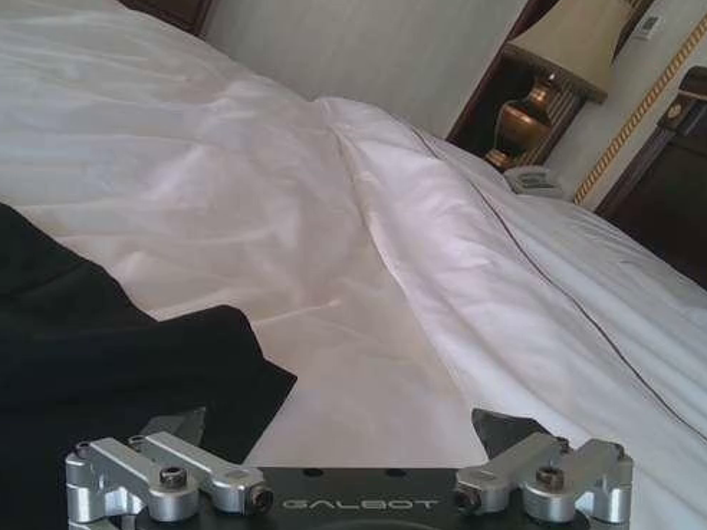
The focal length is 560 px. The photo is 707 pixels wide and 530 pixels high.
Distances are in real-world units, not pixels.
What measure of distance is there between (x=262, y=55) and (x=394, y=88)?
2.581 ft

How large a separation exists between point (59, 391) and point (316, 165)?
1.978ft

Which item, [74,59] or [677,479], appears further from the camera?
[74,59]

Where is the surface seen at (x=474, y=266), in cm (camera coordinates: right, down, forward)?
(12.2, 0.2, 58.2)

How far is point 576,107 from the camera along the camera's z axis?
235.2 centimetres

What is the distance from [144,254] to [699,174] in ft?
5.47

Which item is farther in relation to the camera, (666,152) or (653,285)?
(666,152)

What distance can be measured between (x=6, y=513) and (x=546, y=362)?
1.165ft

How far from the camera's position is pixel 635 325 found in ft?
1.82

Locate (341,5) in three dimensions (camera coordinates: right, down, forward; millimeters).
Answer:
(-71, -1426, 3141)

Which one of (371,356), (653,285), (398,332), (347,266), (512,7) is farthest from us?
(512,7)

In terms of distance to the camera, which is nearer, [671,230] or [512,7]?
[671,230]

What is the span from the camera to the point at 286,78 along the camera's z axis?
3.25 metres

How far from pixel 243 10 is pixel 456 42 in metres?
1.21

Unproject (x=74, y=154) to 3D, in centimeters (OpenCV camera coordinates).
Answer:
(-23.8, -9.5, 46.7)

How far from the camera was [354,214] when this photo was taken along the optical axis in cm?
74.5

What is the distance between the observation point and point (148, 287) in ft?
1.14

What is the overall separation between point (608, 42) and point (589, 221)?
35.49 inches

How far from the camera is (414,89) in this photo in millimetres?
3384

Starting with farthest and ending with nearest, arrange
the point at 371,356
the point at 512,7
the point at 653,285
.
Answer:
the point at 512,7
the point at 653,285
the point at 371,356

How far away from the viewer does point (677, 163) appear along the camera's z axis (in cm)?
171.0

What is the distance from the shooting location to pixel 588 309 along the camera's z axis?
54.6 centimetres

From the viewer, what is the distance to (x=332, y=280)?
0.50 meters
